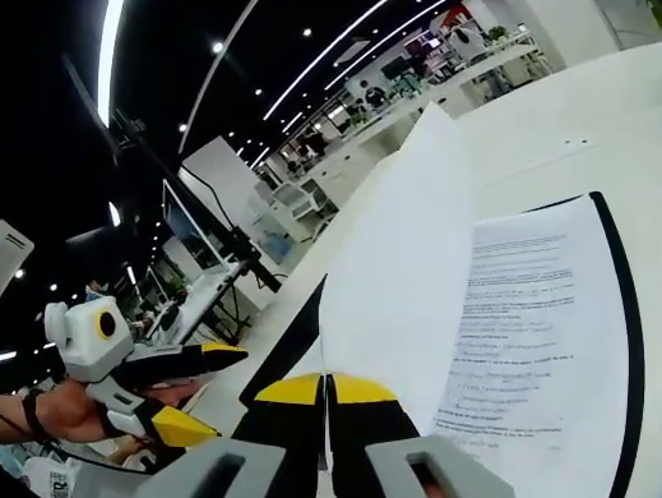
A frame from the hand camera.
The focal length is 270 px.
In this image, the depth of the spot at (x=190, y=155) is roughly 4274 mm.
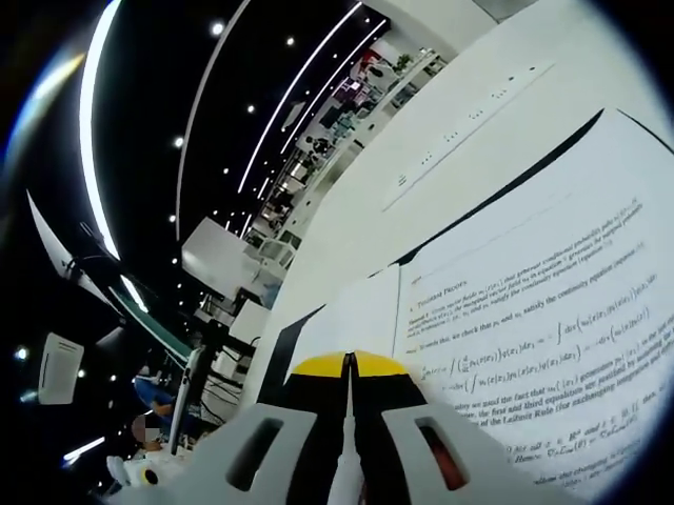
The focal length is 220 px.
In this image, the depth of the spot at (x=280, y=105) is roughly 4023 mm.
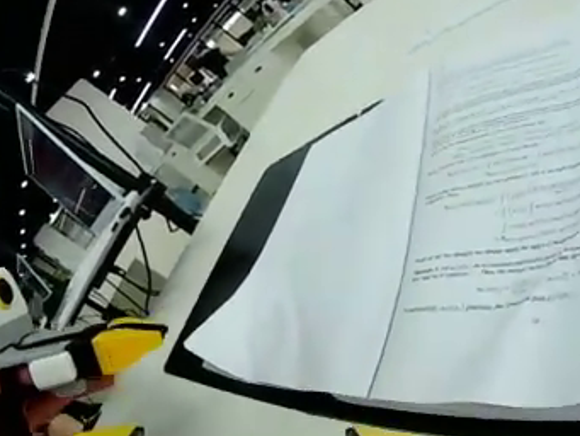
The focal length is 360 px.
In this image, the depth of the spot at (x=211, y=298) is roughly 383 mm.
